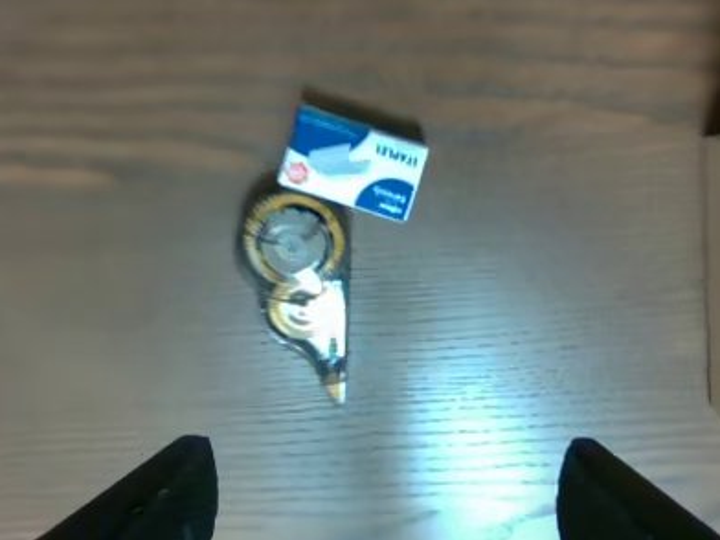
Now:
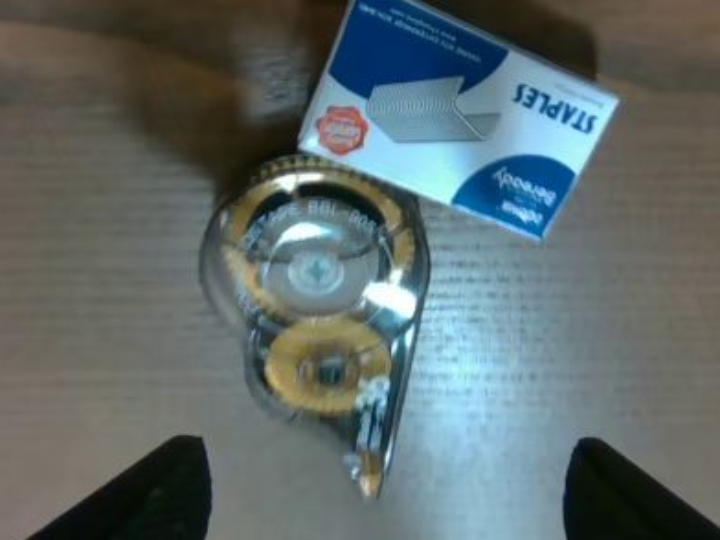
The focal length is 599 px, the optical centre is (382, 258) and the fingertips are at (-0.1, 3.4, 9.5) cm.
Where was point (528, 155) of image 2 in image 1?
[387, 178]
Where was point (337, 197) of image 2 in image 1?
[299, 208]
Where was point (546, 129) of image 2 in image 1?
[394, 165]
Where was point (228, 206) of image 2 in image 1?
[246, 219]
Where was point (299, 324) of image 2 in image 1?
[286, 278]
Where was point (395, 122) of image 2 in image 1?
[322, 167]
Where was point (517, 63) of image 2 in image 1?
[375, 135]
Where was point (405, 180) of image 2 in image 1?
[330, 196]
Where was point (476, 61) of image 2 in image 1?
[354, 136]
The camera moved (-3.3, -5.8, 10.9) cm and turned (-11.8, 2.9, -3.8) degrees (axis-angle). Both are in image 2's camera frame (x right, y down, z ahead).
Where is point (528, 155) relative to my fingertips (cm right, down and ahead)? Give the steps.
Match in image 1: (387, 178)
Lens distortion: small
Without the rotation = (387, 178) rotated by (11.8, -2.9, 3.8) degrees = (366, 46)
Shift in x = 366 - 528 = -162 px
Pixels from centre = 366 - 382 = -16 px
Depth = (focal length * move right - pixels from centre * move ahead) / shift = (599 * (-3.3) - (-16) * 10.9) / (-162) = (-1976.7 - (-174.4)) / (-162) = -1802.3 / (-162) = 11.1 cm
Right of the camera = (x - centre x) * depth / focal length = (528 - 382) * 11.1 / 599 = 2.7 cm
Down from the camera = (y - centre y) * depth / focal length = (155 - 258) * 11.1 / 599 = -1.9 cm
Offset = (right, down, depth) - fingertips = (2.7, -1.9, 11.1) - (-0.1, 3.4, 9.5) = (2.8, -5.3, 1.6) cm
Between the fingers? no
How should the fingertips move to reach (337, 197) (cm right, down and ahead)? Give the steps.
Match in image 1: (299, 208)
Lens distortion: small
Without the rotation = (299, 208) rotated by (11.8, -2.9, 3.8) degrees = (272, 72)
Shift in y = 72 - 197 = -125 px
Pixels from centre = 72 - 258 = -186 px
Depth = (focal length * move down - pixels from centre * move ahead) / shift = (599 * (-5.8) - (-186) * 10.9) / (-125) = (-3474.2 - (-2027.4)) / (-125) = -1446.8 / (-125) = 11.6 cm
Right of the camera = (x - centre x) * depth / focal length = (337 - 382) * 11.6 / 599 = -0.9 cm
Down from the camera = (y - centre y) * depth / focal length = (197 - 258) * 11.6 / 599 = -1.2 cm
Offset = (right, down, depth) - fingertips = (-0.9, -1.2, 11.6) - (-0.1, 3.4, 9.5) = (-0.8, -4.6, 2.1) cm
Between the fingers? no
